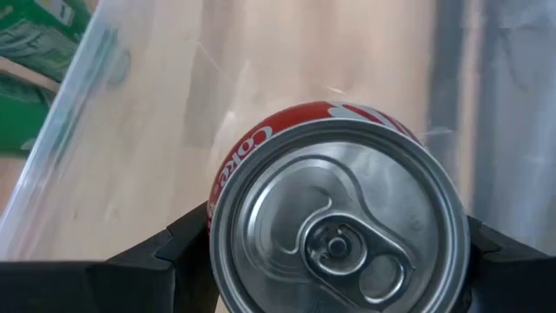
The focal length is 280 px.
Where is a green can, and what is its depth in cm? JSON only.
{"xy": [26, 100], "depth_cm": 20.6}
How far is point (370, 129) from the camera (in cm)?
6.7
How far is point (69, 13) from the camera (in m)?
0.183
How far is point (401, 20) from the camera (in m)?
0.275
